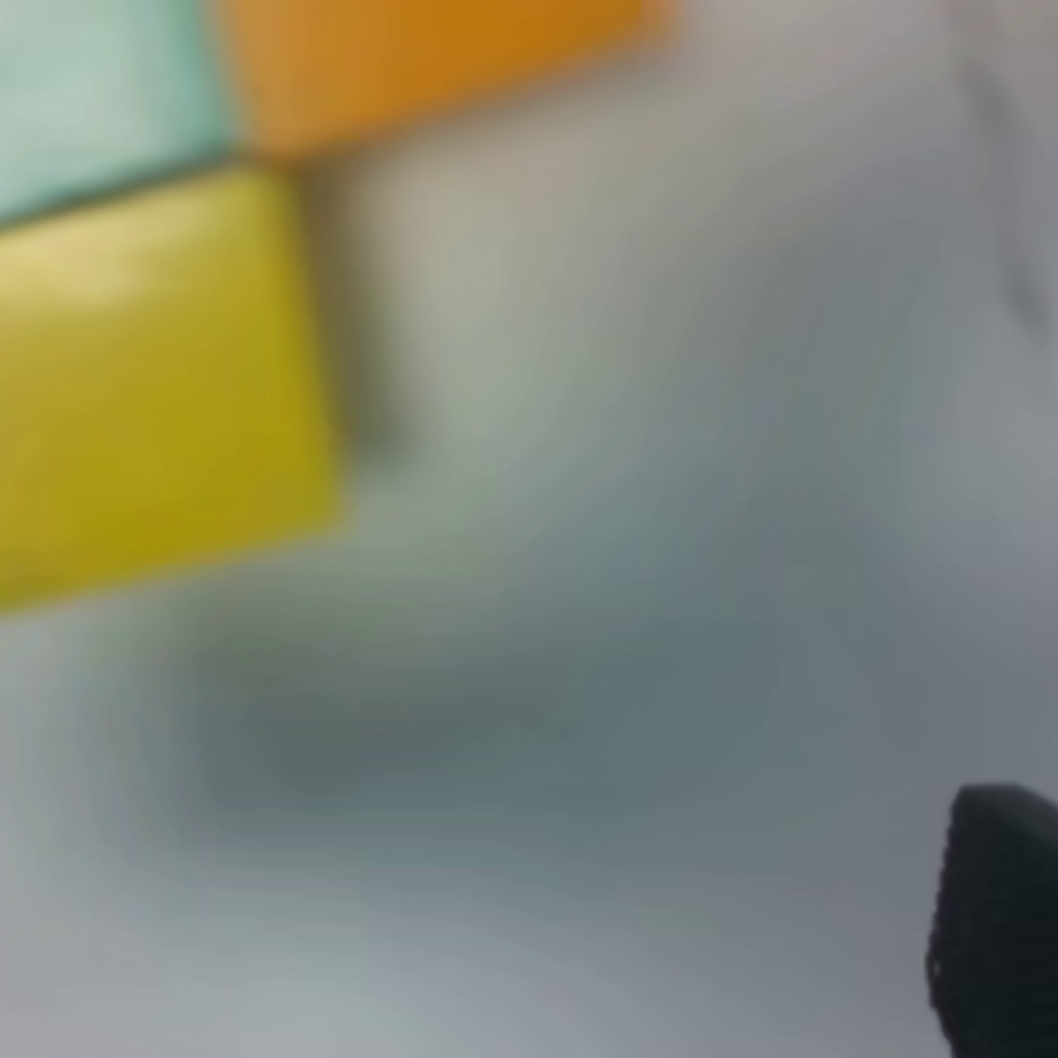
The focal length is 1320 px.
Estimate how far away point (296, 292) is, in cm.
13.1
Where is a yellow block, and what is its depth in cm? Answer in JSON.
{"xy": [117, 373], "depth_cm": 13.2}
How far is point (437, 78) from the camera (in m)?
0.128
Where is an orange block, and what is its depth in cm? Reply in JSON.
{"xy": [331, 71], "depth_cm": 12.7}
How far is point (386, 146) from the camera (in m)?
0.153
